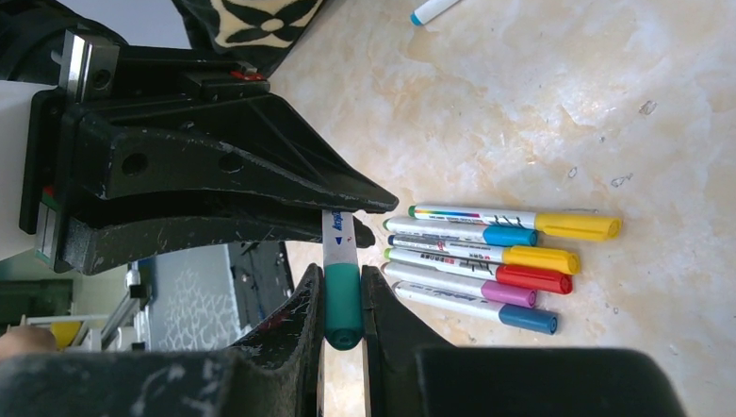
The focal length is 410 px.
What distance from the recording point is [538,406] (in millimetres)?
32

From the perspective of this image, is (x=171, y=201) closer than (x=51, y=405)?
No

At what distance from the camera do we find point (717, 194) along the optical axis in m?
0.186

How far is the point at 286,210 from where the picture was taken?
0.176 m

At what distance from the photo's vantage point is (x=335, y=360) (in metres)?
0.368

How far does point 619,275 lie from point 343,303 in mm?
162

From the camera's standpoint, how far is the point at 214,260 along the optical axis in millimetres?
571

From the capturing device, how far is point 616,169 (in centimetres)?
21.7

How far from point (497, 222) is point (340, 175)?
11.9 cm

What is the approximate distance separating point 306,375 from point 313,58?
429 mm

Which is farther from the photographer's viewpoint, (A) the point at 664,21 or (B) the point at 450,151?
(B) the point at 450,151

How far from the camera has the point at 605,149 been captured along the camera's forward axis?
22.2 centimetres

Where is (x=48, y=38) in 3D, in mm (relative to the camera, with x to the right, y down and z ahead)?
(-116, -62, 146)

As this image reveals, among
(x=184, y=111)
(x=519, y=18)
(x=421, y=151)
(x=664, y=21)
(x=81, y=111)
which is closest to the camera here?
(x=81, y=111)

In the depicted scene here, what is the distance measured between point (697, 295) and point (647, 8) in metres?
0.147

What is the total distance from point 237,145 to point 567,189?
0.597 ft

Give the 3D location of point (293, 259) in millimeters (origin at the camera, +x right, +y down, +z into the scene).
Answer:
(-80, 55, 436)

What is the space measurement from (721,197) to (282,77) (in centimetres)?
43.5

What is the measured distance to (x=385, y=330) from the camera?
86mm

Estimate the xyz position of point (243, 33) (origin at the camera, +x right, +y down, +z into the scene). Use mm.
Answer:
(-134, -188, 438)

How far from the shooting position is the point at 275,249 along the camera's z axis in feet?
1.520

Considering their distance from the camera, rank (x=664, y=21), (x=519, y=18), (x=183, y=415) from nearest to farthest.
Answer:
(x=183, y=415) < (x=664, y=21) < (x=519, y=18)
